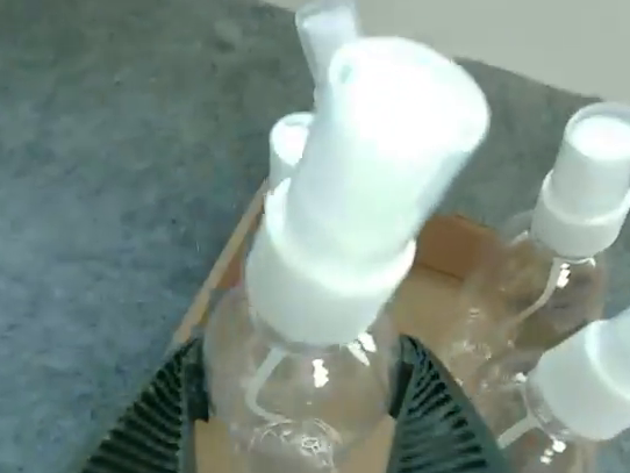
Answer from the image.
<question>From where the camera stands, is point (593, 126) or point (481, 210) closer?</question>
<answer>point (593, 126)</answer>
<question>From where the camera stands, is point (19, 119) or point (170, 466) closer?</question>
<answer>point (170, 466)</answer>
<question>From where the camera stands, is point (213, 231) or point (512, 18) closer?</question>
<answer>point (213, 231)</answer>
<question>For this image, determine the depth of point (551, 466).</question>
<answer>141 mm</answer>
